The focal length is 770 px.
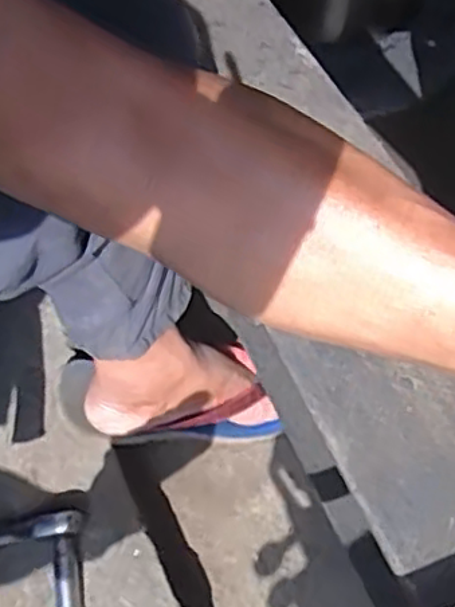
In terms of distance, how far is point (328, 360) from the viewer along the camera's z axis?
42.5cm

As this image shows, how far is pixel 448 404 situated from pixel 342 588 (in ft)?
1.237

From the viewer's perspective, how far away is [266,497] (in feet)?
2.552

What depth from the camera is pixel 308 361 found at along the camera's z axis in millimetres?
424

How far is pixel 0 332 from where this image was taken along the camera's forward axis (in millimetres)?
795

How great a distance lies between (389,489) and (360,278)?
0.149 metres

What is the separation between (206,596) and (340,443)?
0.392 m

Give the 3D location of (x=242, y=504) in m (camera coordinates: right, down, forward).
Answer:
(0.015, 0.194, 0.774)

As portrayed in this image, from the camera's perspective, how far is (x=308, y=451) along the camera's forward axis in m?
0.530

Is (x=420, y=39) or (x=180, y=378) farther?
(x=420, y=39)

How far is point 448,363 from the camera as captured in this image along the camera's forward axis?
29.8 cm

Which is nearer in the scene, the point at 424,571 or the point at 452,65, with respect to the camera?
the point at 424,571

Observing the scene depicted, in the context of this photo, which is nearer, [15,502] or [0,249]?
[0,249]

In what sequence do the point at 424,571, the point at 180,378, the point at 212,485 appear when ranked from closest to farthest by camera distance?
1. the point at 424,571
2. the point at 180,378
3. the point at 212,485

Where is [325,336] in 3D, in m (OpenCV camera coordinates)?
(0.040, 0.013, 0.310)

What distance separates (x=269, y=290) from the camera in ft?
0.983

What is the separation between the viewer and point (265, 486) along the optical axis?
0.783m

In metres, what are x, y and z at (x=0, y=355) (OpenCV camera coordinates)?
(-0.225, 0.050, 0.785)

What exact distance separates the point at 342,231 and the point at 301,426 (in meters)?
0.271

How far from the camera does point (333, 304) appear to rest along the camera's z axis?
0.294 meters

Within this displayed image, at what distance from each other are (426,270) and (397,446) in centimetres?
14.7

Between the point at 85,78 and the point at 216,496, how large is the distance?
573 mm

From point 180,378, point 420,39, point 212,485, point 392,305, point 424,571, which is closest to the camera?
point 392,305
